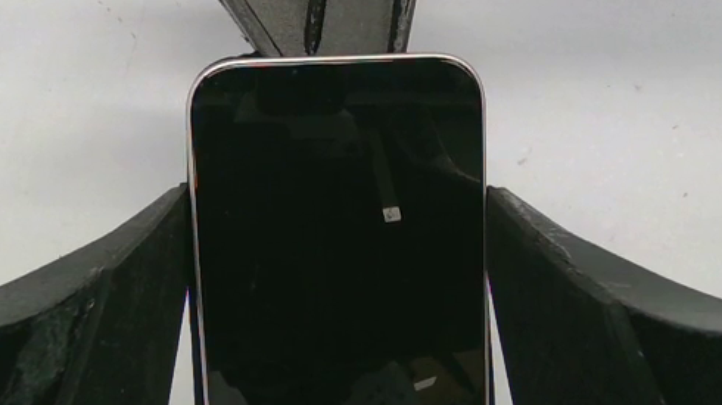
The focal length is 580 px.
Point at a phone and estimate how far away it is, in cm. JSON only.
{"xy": [339, 304], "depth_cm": 13.6}
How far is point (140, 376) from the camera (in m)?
0.103
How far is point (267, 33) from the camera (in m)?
0.151
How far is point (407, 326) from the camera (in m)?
0.137
